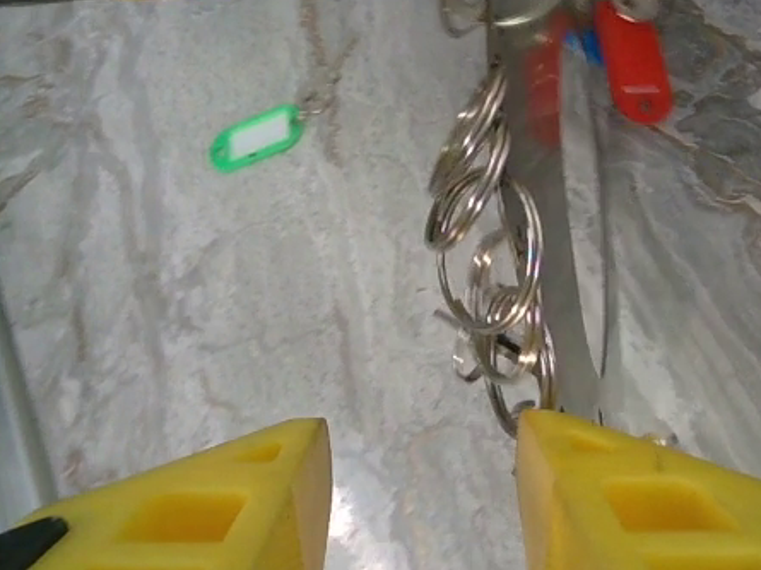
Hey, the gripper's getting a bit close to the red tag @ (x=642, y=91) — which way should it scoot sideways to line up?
right
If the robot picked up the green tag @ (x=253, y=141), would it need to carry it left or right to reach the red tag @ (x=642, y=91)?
right
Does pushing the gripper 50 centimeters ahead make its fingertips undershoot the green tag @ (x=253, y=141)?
no
